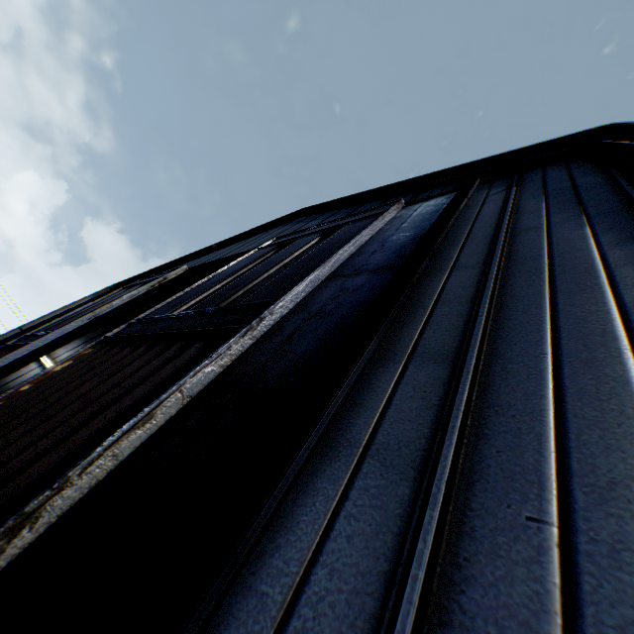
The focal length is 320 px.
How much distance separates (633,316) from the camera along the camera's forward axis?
2.00 meters

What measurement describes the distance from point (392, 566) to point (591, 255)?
121 inches

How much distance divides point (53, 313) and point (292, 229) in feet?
49.9

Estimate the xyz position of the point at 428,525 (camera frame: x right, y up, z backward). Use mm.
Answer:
(483, -903, -1373)

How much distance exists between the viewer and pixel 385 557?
4.35ft

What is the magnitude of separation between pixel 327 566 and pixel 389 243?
5.01 metres

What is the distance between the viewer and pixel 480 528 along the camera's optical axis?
129 cm

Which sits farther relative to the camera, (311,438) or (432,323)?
(432,323)

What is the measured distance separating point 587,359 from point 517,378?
395 mm

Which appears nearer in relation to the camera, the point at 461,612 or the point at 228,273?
the point at 461,612

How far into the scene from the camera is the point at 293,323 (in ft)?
12.9

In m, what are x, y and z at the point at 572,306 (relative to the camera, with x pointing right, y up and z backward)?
(1.85, 0.08, -2.30)

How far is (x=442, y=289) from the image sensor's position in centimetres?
330

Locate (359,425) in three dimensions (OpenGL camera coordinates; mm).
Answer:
(271, -699, -2043)

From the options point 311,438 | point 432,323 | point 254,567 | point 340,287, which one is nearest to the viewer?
point 254,567

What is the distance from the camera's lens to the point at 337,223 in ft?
29.4

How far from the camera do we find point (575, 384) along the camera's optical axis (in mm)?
1719

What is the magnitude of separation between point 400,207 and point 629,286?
6281mm

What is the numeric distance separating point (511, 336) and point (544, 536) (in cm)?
138

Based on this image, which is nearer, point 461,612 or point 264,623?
point 461,612

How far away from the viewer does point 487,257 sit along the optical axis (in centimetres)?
361

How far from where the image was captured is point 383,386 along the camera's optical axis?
2287mm

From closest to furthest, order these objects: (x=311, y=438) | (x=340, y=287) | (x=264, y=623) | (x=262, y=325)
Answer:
(x=264, y=623)
(x=311, y=438)
(x=262, y=325)
(x=340, y=287)
